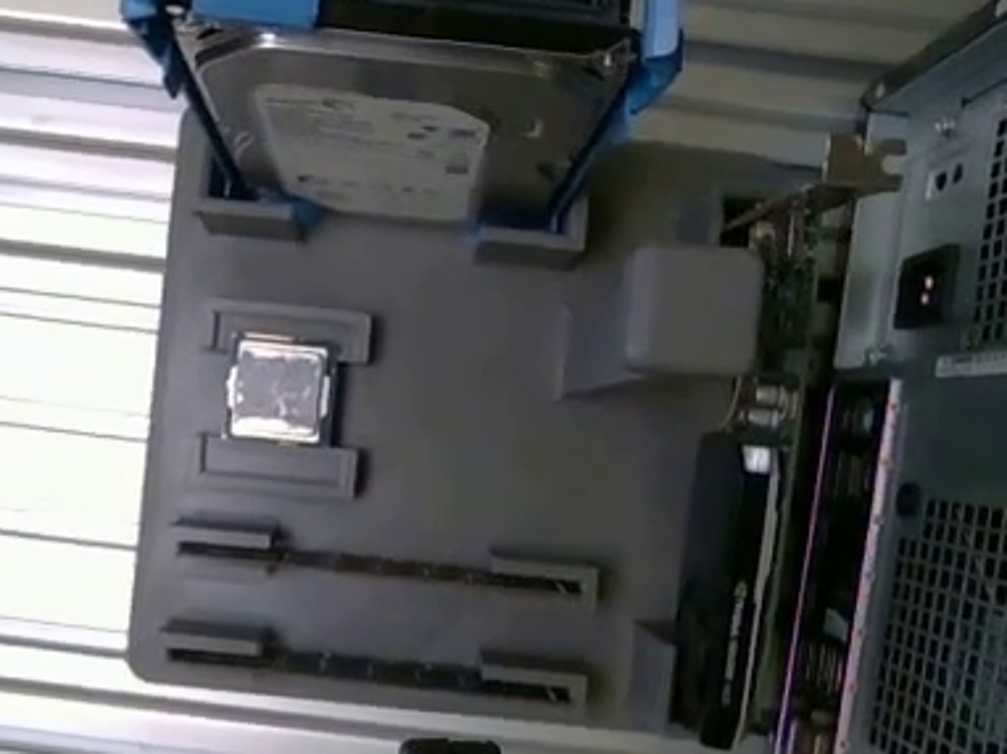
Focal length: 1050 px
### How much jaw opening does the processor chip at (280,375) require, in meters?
0.03 metres

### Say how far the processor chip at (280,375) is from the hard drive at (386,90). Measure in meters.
0.13 metres

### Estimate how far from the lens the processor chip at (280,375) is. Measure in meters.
0.35 metres

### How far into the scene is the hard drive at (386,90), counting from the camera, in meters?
0.24 metres

